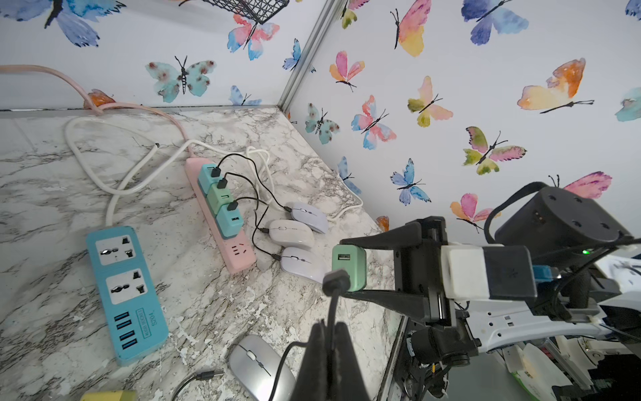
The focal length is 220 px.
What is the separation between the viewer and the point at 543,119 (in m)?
0.520

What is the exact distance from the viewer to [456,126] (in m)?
0.612

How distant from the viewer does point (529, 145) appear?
54.7 centimetres

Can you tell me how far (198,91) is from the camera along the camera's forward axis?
56.4 cm

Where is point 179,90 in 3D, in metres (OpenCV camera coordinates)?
(-0.339, -0.251, 0.528)

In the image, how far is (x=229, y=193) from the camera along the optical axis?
0.389m

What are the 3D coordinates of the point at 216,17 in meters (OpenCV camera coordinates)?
(-0.225, -0.368, 0.472)

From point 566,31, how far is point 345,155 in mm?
575

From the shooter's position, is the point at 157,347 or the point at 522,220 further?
the point at 157,347

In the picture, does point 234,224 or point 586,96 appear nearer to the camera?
point 234,224

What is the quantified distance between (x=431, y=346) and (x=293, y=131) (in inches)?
26.73

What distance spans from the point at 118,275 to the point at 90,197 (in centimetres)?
14.0

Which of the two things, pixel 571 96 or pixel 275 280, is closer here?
pixel 275 280

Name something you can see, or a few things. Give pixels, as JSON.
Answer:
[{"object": "green adapter", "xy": [349, 269]}, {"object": "black cable", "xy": [333, 306]}]

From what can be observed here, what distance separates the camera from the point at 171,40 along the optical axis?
44.3cm

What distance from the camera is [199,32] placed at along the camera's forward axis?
470mm

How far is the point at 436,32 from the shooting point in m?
0.573

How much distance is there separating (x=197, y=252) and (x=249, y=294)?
11.1cm
